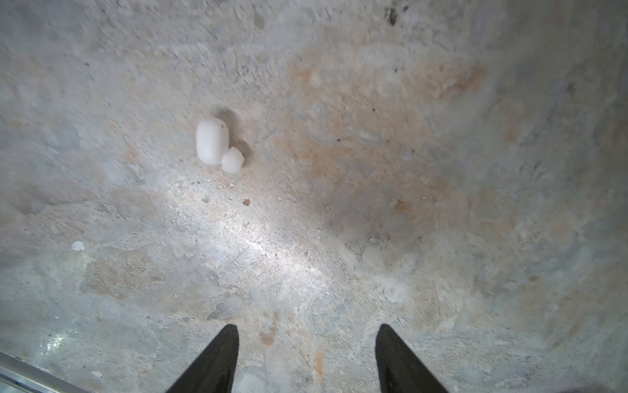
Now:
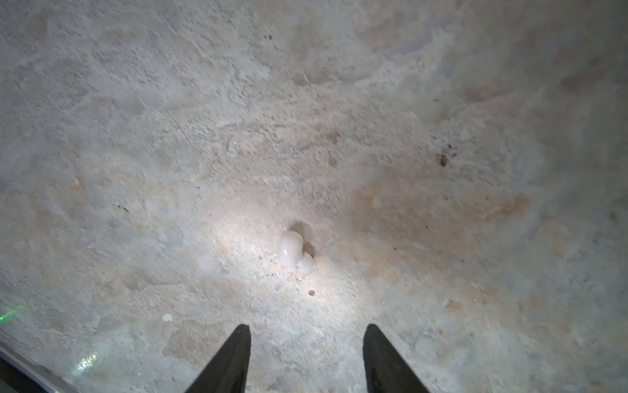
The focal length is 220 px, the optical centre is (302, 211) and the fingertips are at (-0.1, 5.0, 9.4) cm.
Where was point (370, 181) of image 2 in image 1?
[306, 49]
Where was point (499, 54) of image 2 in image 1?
out of view
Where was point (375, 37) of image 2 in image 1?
out of view
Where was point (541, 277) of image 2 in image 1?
[492, 166]
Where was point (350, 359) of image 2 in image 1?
[295, 276]
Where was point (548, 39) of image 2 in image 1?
out of view
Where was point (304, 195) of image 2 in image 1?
[227, 71]
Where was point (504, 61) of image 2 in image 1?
out of view
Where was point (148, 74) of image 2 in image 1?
out of view
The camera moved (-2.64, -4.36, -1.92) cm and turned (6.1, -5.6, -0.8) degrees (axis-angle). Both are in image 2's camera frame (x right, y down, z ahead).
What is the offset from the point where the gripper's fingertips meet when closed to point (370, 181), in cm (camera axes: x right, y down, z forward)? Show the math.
Match in image 1: (306, 49)
Lens distortion: small
With the camera's turn undone = (306, 49) rotated by (-6.1, 5.6, 0.8) degrees = (329, 82)
Disparity in y = 82 - 181 = -99 px
Pixels from centre = 82 - 211 = -129 px
Depth = (focal length * move down - pixels from centre * move ahead) / disparity = (220 * (-4.36) - (-129) * (-1.92)) / (-99) = (-959.2 - 247.68) / (-99) = -1206.88 / (-99) = 12.2 cm
Right of the camera = (x - centre x) * depth / focal length = (370 - 302) * 12.2 / 220 = 3.8 cm
Down from the camera = (y - centre y) * depth / focal length = (181 - 211) * 12.2 / 220 = -1.7 cm
Offset = (right, down, depth) - fingertips = (3.8, -1.7, 12.2) - (-0.1, 5.0, 9.4) = (3.9, -6.7, 2.8) cm
Would closing now pinch that exact spot? no
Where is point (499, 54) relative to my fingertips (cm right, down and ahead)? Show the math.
Match in image 1: out of view, so can't triangulate
Depth ≈ 10.8 cm
Right of the camera ≈ 9.7 cm
Down from the camera ≈ -7.2 cm
Offset = (right, down, depth) - fingertips = (9.7, -7.2, 10.8) - (-0.1, 5.0, 9.4) = (9.8, -12.2, 1.4) cm
Would closing now pinch that exact spot? no
